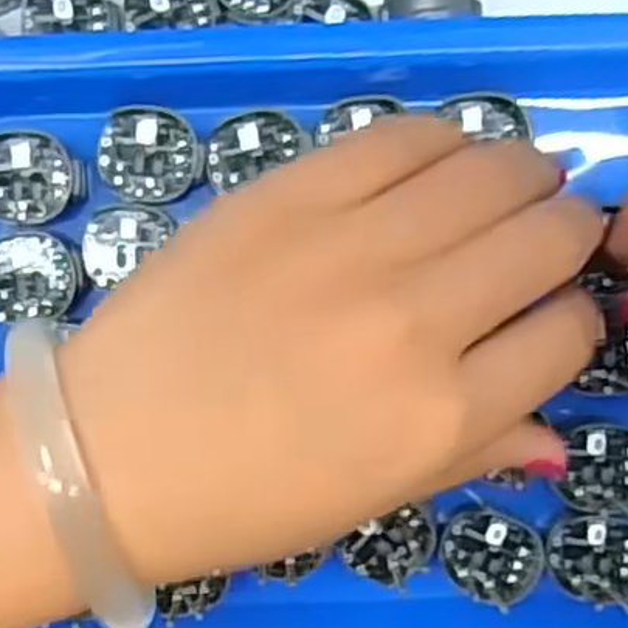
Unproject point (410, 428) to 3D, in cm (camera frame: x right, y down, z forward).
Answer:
(1.8, 2.2, 18.8)

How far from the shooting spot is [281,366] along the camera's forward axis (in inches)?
7.27

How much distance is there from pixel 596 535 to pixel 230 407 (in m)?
0.14

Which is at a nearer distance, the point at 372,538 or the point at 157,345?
the point at 157,345

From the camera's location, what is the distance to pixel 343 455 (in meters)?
0.19

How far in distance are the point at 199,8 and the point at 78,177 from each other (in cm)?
6.8

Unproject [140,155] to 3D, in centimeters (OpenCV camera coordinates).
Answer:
(-4.7, -4.3, 26.5)

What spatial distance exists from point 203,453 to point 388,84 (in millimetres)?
122

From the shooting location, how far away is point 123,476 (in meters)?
0.18

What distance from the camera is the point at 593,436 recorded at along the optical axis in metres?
0.28

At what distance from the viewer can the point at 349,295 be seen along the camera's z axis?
0.19 meters

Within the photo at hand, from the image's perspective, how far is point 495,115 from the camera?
272 millimetres

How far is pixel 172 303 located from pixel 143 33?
0.436 ft

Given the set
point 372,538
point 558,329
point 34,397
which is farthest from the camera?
point 372,538

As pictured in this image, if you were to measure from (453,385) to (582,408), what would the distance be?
101 millimetres

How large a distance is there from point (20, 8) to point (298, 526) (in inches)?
7.40

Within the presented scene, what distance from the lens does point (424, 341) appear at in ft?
0.61

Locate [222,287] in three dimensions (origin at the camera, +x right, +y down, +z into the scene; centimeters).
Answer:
(-1.8, -0.5, 18.9)

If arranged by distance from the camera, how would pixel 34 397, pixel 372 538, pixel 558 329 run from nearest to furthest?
pixel 34 397 → pixel 558 329 → pixel 372 538

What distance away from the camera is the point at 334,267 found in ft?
0.62

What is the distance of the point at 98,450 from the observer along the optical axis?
0.582 ft

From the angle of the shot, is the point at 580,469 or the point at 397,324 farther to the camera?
the point at 580,469

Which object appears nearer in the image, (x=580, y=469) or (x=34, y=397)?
(x=34, y=397)
